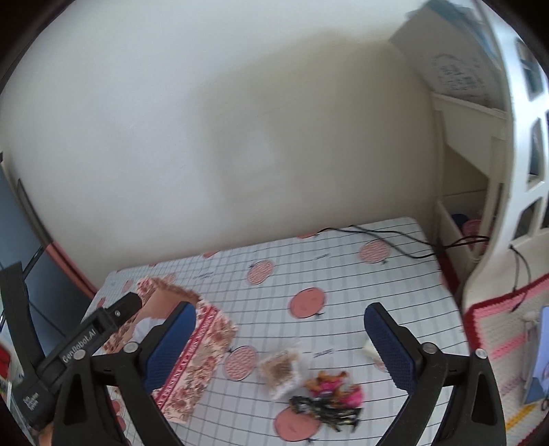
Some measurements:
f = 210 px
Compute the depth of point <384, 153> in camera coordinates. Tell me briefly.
Depth: 40.0 cm.
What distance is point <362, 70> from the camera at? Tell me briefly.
29.0 cm from the camera.
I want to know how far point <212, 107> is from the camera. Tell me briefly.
Estimated at 38.6 cm.
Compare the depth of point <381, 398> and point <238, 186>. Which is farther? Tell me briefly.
It would be point <238, 186>.
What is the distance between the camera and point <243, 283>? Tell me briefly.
It's roughly 47.9 cm from the lens.
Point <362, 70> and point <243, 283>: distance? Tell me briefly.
That's roughly 53.7 cm.
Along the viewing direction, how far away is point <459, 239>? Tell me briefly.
Around 32.5 cm.
